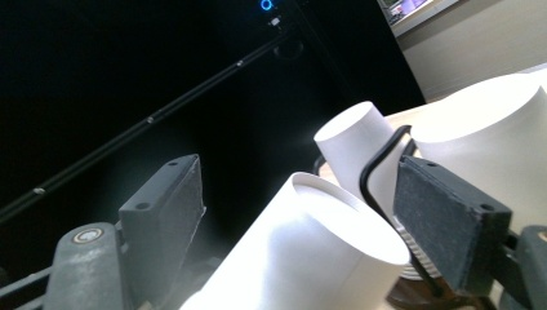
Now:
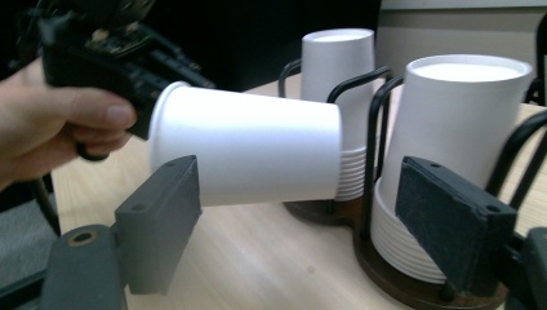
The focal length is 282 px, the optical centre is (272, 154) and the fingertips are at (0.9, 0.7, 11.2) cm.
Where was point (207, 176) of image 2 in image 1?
out of view
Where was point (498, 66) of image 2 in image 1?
[507, 90]
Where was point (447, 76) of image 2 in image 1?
[452, 134]
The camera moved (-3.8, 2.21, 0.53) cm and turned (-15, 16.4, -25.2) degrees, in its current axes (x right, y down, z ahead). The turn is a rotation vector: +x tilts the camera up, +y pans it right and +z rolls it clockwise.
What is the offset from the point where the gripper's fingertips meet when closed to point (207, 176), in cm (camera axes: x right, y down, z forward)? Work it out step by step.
Same point in image 1: out of view, so can't triangulate
Estimated depth ≈ 13.4 cm
Right of the camera = (x − centre x) × depth / focal length = (207 − 272) × 13.4 / 282 = -3.1 cm
Down from the camera = (y − centre y) × depth / focal length = (176 − 154) × 13.4 / 282 = 1.0 cm
From the fingertips = (right, down, depth) − fingertips = (-3.1, 1.0, 13.4) − (0.9, 0.7, 11.2) = (-4.0, 0.3, 2.2) cm
Would the fingertips close on that exact spot? no
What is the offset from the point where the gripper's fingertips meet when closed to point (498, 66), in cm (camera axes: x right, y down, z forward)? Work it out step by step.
Same point in image 1: (507, 90)
Lens distortion: small
With the camera's turn undone = (507, 90) rotated by (15, -16.4, 25.2) degrees = (421, 107)
Parallax in x = 421 − 498 = -77 px
Pixels from centre = 421 − 272 = 149 px
Depth = (focal length × move right − pixels from centre × move ahead) / parallax = (282 × (-3.8) − 149 × 0.53) / (-77) = (-1071.6 − 78.97) / (-77) = -1150.57 / (-77) = 14.9 cm
Right of the camera ≈ 12.1 cm
Down from the camera ≈ -4.7 cm
From the fingertips = (right, down, depth) − fingertips = (12.1, -4.7, 14.9) − (0.9, 0.7, 11.2) = (11.2, -5.4, 3.7) cm
Would the fingertips close on that exact spot? no
